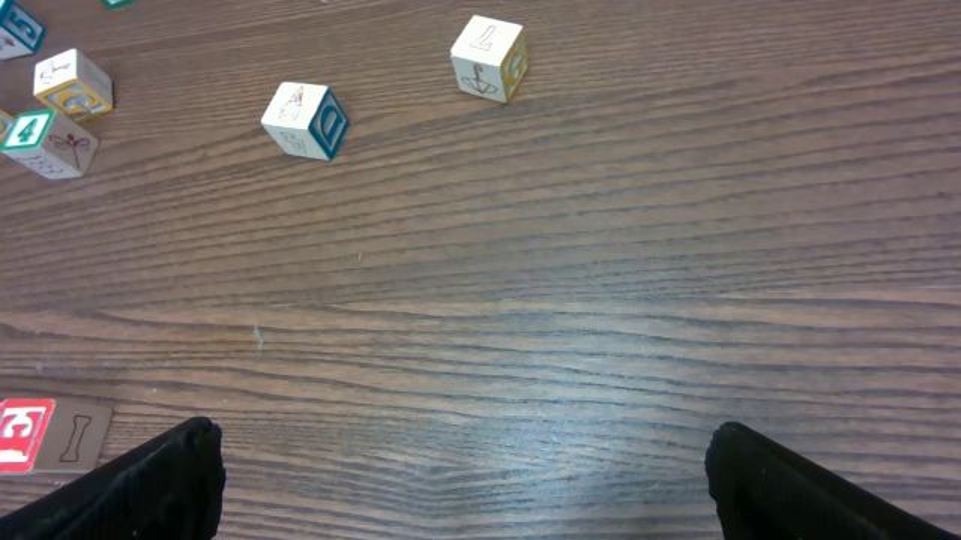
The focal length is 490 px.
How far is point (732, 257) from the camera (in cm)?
21.6
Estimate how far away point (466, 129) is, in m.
0.27
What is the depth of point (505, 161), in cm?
25.9
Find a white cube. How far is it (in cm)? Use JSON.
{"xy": [488, 51], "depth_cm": 25.3}
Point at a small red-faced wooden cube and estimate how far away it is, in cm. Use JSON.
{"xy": [51, 428], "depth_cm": 21.3}
